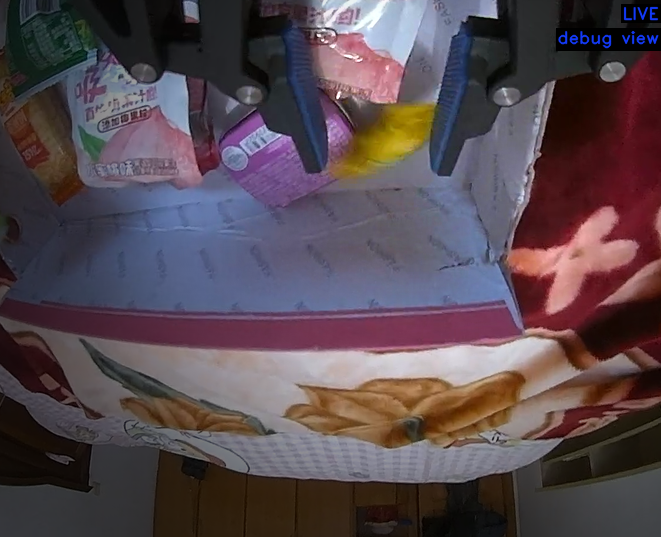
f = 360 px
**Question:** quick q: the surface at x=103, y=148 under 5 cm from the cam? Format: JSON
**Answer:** {"estimate": false}

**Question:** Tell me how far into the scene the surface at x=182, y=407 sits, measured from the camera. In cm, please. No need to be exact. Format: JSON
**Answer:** {"estimate_cm": 56}

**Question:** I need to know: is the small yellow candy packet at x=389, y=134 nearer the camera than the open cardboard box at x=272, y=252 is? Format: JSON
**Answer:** {"estimate": true}

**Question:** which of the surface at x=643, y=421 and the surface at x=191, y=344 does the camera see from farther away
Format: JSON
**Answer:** {"estimate": "surface at x=643, y=421"}

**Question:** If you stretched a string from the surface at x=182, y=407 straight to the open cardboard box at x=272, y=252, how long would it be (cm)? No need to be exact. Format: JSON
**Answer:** {"estimate_cm": 52}

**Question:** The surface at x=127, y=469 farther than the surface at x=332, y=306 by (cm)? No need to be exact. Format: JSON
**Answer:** {"estimate_cm": 191}

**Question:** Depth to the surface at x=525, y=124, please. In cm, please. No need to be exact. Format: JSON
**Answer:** {"estimate_cm": 10}

